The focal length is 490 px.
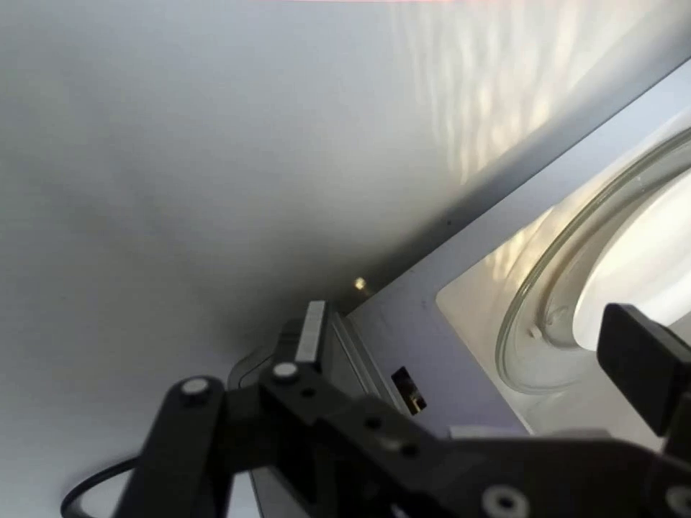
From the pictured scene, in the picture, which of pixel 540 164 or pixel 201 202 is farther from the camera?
pixel 540 164

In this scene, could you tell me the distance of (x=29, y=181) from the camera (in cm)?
20.7

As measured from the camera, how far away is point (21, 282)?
0.235 m

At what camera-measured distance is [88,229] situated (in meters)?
0.230

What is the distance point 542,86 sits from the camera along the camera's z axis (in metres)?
0.282

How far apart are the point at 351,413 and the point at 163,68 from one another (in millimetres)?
166

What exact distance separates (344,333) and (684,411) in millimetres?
208

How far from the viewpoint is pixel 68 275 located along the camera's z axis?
242 mm

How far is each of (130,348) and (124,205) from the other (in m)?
0.097

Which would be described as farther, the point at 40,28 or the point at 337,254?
the point at 337,254

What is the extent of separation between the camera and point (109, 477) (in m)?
0.352

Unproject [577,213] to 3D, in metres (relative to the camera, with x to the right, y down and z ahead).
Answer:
(0.142, -0.028, 0.294)

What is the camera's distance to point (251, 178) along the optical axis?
0.246m

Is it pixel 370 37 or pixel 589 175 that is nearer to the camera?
pixel 370 37

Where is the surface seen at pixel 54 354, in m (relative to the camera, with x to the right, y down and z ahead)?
(-0.154, 0.051, 0.268)

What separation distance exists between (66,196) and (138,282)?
5.9 cm

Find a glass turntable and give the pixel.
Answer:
[525,309]

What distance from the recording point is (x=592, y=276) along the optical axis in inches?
12.75
